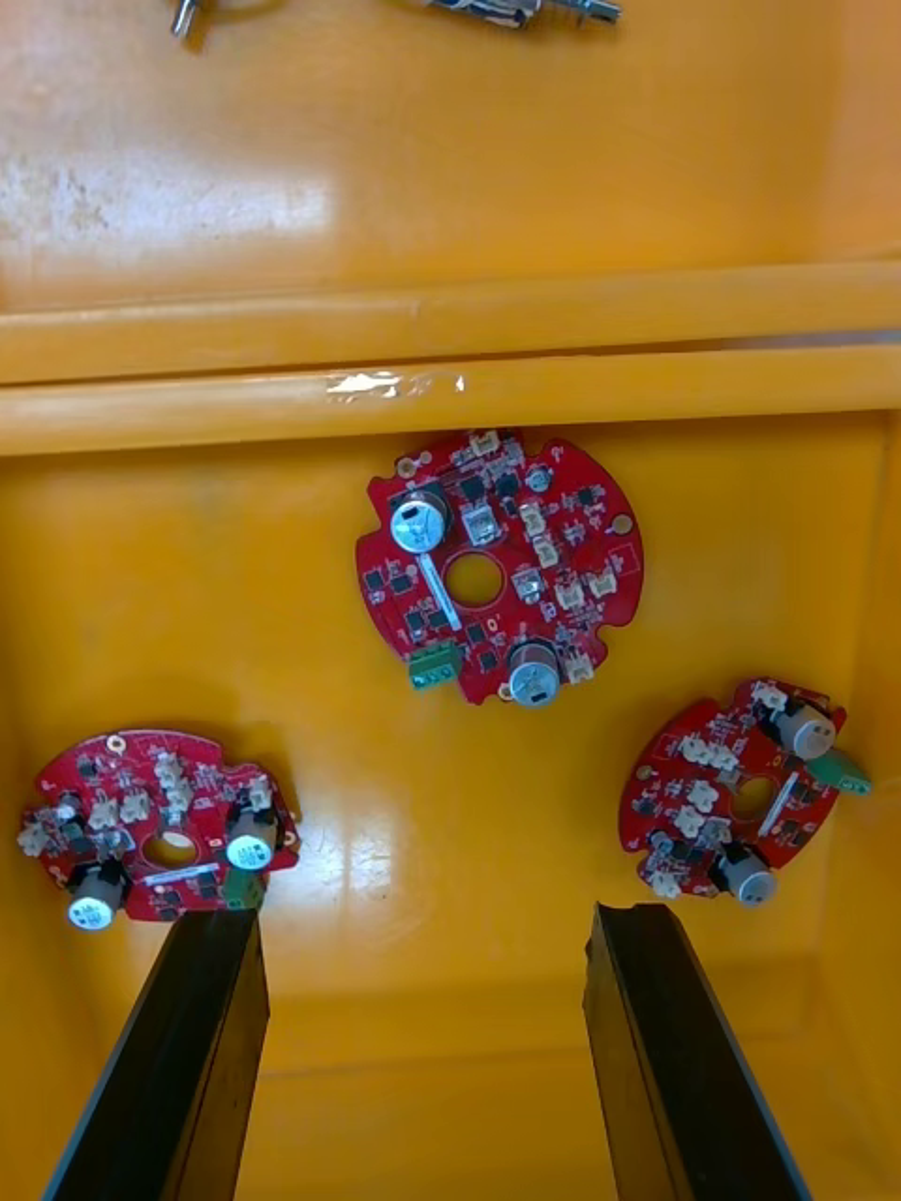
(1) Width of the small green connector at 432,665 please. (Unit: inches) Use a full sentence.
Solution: The small green connector at 432,665 is approximately 0.7 in in width.
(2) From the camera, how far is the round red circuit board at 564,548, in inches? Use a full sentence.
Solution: Relative to the camera, the round red circuit board at 564,548 sits at a depth of 9.2 in.
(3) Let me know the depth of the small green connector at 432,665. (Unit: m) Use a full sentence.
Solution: The camera sees the small green connector at 432,665 at a depth of 0.239 m.
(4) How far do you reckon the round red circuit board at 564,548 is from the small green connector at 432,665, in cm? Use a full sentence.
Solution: The round red circuit board at 564,548 and the small green connector at 432,665 are 5.6 cm apart.
